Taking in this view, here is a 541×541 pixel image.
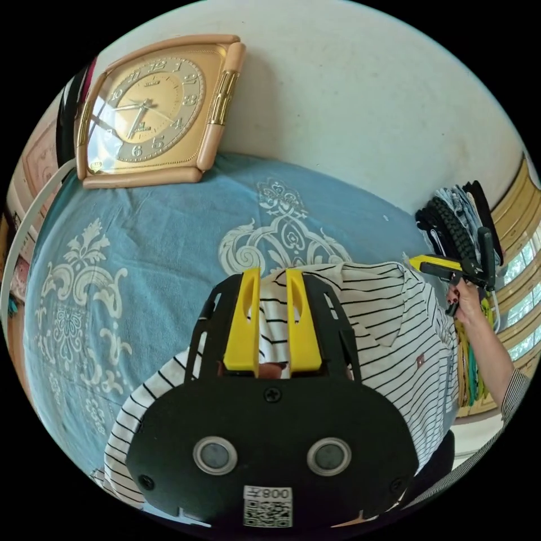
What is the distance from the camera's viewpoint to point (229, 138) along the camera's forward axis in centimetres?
40.0

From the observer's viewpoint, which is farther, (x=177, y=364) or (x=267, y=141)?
(x=267, y=141)

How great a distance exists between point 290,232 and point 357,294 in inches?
7.79

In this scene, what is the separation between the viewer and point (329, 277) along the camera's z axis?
11.77 inches

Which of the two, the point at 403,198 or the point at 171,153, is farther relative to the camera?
the point at 403,198

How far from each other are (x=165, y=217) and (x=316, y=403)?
0.370m

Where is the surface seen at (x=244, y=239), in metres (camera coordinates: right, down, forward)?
(-0.056, -0.069, 0.300)

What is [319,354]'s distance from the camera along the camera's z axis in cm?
6.5

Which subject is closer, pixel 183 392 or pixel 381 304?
pixel 183 392

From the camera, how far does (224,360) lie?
2.42 inches

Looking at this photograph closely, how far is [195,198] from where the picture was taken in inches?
12.34

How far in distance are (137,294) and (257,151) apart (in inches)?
21.93

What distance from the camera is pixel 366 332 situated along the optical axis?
272 mm

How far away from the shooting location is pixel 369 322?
0.288 meters

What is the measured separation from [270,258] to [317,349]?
0.240 meters

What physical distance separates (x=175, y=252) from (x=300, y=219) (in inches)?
11.08

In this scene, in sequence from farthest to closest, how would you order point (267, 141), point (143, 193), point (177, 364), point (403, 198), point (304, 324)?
point (403, 198), point (267, 141), point (143, 193), point (177, 364), point (304, 324)

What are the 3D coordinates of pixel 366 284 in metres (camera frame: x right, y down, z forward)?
(0.218, 0.022, 0.332)

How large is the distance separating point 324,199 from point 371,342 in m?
0.410

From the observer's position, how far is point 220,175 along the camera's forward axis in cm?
36.8

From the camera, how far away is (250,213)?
333 mm

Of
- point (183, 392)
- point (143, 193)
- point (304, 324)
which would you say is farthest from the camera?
point (143, 193)

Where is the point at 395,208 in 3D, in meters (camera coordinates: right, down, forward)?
(0.662, -0.359, 0.656)
